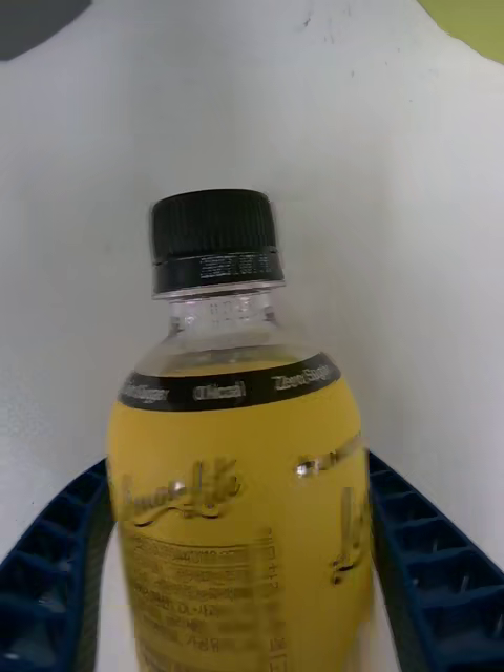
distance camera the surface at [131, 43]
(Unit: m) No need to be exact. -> Somewhere near 0.13 meters.
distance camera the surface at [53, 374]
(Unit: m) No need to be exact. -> Somewhere near 0.13 meters.
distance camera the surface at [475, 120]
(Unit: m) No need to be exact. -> Somewhere near 0.13 meters.
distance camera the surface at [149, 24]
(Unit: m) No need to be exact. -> Somewhere near 0.13 meters.
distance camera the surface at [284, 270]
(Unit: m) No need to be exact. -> Somewhere near 0.13 meters.
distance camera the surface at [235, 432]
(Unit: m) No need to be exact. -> Somewhere near 0.08 meters.
